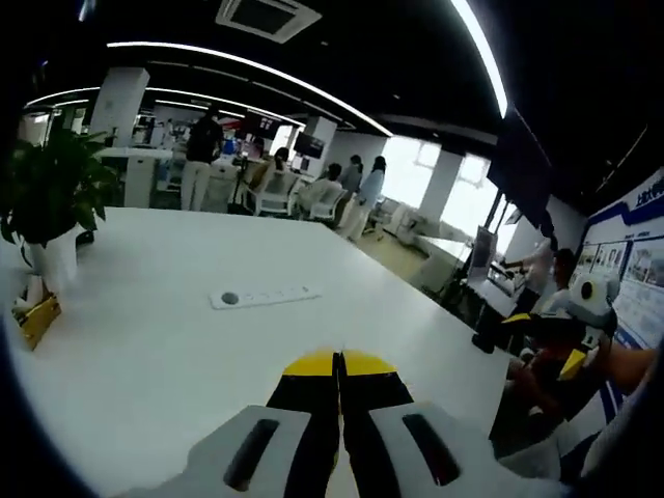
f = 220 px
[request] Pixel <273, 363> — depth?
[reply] approximately 33.6 centimetres
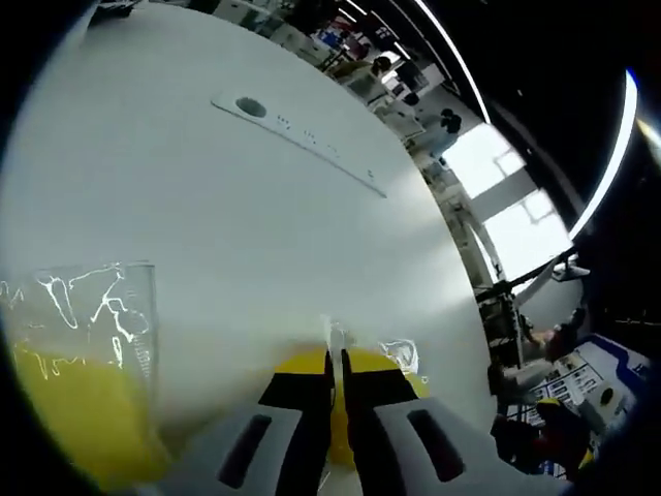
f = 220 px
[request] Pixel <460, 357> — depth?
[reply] approximately 29.9 centimetres
